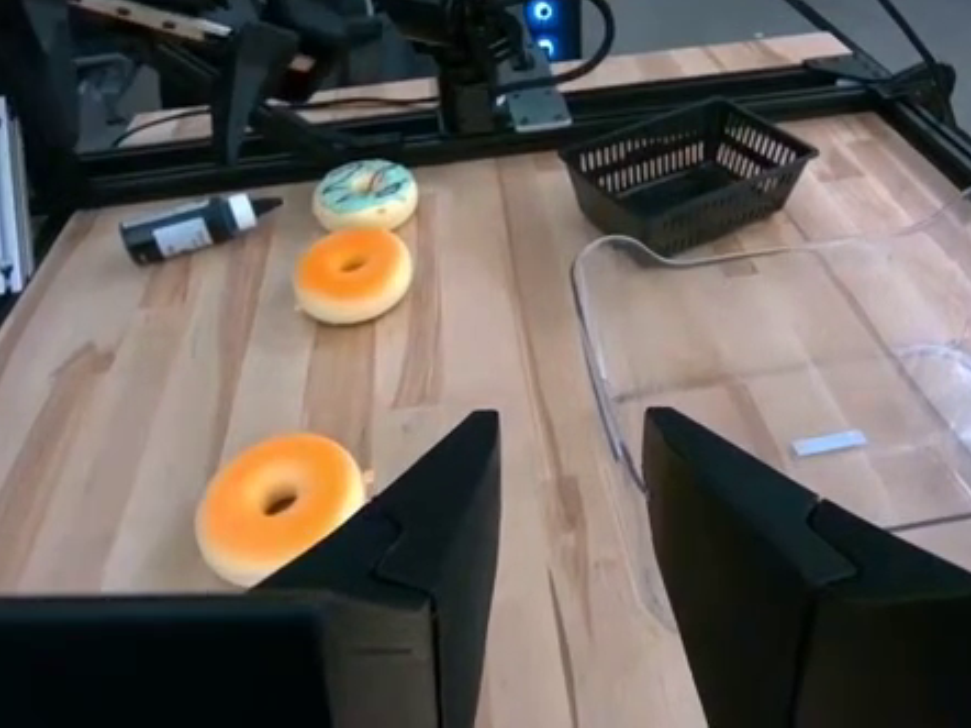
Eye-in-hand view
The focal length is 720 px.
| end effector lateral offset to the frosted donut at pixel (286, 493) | left 12.9 cm |
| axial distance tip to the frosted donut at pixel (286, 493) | 21.3 cm |
